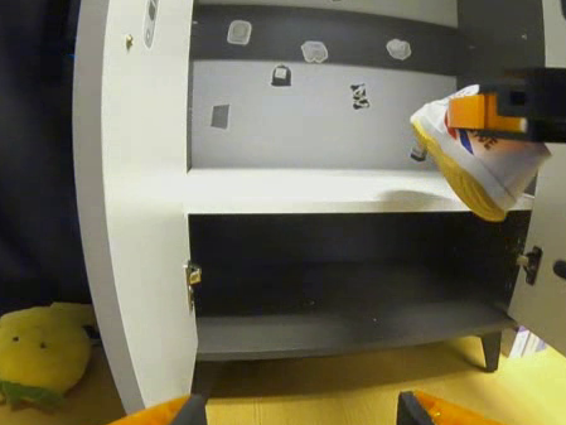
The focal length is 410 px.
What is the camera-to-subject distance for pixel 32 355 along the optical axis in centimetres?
43.7

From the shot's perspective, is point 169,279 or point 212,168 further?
point 212,168

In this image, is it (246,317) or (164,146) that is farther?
(246,317)

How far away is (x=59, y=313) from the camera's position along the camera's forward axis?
54.3 cm

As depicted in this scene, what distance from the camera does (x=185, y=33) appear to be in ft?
1.178

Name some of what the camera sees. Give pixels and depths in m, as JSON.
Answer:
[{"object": "yellow plush toy", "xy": [38, 353], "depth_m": 0.444}, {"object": "wooden floor", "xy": [366, 378], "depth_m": 0.554}, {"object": "cabinet", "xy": [366, 327], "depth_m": 0.498}]

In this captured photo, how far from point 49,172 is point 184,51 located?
0.516m

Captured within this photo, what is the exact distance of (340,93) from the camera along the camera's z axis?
0.681m

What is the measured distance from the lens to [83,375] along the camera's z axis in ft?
1.715

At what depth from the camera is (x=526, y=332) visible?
0.557 m

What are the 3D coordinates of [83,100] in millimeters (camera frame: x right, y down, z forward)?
(-87, -55, 154)

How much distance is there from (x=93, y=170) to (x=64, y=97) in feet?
2.201

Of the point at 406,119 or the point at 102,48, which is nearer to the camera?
the point at 102,48

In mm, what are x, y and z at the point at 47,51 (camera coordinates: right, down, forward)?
(-479, -365, 651)

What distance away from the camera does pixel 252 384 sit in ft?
1.787

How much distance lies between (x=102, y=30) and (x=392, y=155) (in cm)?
63.7

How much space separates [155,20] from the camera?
0.231m

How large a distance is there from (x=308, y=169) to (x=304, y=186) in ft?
0.624
